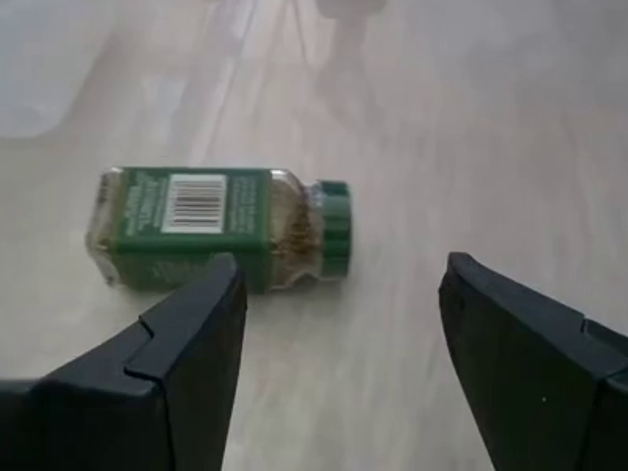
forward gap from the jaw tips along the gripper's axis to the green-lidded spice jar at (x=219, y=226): 9 cm.
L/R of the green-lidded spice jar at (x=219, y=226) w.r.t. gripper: Left.
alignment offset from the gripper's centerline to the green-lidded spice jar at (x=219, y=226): Left: 4 cm, down: 3 cm.
